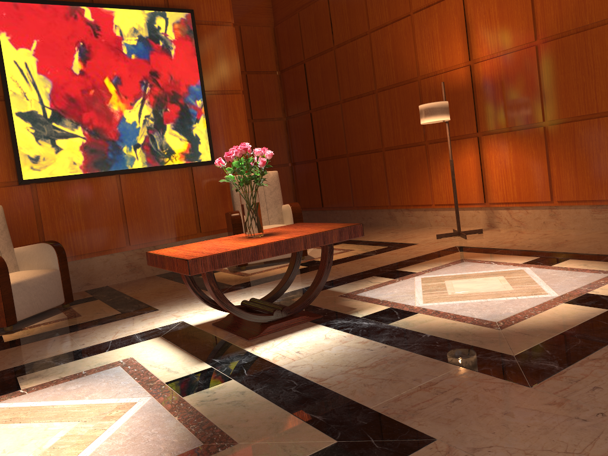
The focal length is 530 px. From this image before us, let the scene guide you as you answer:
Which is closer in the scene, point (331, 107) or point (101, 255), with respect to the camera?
point (101, 255)

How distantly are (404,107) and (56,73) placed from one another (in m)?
4.07

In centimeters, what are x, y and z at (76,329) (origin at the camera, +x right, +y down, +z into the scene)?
(-162, 87, 374)

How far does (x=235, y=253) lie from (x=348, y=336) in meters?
0.75

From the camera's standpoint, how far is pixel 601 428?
63.7 inches

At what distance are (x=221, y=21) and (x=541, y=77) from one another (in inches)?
141

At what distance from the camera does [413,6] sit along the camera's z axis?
6420 millimetres

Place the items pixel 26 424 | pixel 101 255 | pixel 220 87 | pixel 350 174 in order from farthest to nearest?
pixel 350 174 > pixel 220 87 > pixel 101 255 > pixel 26 424

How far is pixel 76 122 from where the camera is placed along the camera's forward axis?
17.1 feet

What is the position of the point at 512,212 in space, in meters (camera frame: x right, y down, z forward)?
(2.27, 0.06, 5.75)

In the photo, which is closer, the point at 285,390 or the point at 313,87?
the point at 285,390

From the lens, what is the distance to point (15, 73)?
4.92m

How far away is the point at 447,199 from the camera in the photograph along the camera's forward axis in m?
6.42

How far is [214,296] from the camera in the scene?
2.92 metres

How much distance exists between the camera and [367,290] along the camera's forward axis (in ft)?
12.4

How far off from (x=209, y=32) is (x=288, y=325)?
163 inches

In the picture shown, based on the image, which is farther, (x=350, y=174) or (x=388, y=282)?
(x=350, y=174)

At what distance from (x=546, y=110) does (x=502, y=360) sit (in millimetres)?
3715

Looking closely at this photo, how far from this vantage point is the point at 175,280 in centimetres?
523

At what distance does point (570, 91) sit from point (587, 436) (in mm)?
4175

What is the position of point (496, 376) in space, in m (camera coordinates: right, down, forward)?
(0.76, 0.67, 2.08)

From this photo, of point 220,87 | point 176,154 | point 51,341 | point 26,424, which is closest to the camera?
point 26,424

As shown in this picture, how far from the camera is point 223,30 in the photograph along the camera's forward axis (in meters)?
6.17
